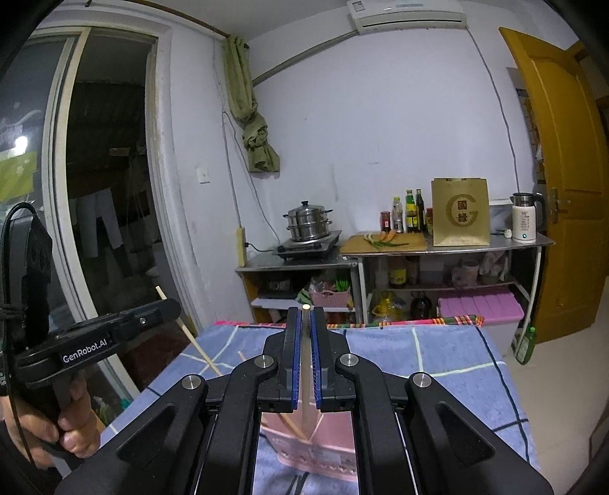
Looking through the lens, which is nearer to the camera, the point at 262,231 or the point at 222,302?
the point at 222,302

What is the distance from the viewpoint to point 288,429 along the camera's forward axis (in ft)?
0.715

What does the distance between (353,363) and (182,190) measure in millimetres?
1252

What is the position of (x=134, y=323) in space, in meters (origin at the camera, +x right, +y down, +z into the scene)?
(-0.112, 0.044, 0.121)

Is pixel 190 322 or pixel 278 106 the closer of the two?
pixel 190 322

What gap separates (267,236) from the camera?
1708 millimetres

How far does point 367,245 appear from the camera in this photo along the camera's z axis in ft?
3.872

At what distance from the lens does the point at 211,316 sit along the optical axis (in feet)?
4.113

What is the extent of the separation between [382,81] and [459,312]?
1.506 meters

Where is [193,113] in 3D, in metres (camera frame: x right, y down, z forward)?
(-0.637, -0.825, 1.066)

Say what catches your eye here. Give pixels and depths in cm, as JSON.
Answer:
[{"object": "holder", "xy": [327, 437], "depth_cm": 20.2}]

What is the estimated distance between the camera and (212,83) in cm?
115.0

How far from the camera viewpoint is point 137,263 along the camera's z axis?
2.855m

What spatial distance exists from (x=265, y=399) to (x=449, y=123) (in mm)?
1643

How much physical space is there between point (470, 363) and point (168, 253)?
1.429 meters

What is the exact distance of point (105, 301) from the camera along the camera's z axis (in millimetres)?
2335

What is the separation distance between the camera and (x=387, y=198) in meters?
1.411

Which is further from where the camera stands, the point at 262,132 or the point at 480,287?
the point at 262,132
